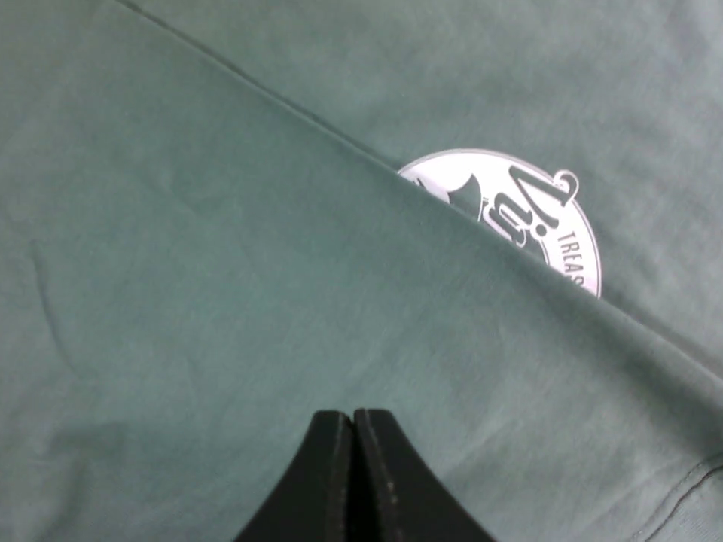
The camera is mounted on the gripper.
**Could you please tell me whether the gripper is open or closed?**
The gripper is closed.

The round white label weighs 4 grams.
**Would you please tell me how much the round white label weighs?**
4 grams

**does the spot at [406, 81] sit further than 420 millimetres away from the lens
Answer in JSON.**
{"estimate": false}

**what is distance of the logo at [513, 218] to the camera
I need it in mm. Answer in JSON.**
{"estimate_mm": 224}

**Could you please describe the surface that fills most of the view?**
Dull green cloth

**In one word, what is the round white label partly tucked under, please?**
Fabric

